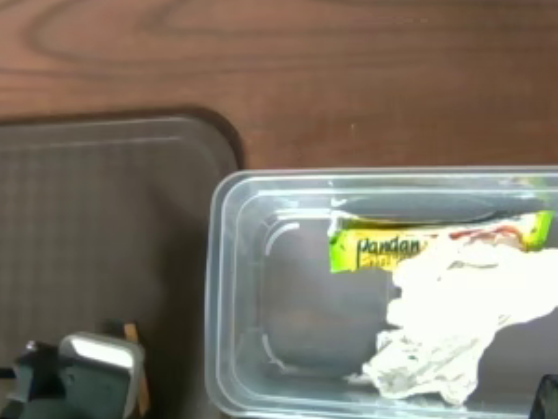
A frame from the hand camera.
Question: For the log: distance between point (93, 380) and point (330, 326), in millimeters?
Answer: 170 mm or so.

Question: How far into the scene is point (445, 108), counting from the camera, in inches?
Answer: Its depth is about 17 in.

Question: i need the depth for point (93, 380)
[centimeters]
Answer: It's about 30 cm away.

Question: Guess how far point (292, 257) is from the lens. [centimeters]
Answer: 42 cm.

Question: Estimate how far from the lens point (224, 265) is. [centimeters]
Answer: It's about 34 cm away.

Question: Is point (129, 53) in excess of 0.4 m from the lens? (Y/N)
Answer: Y

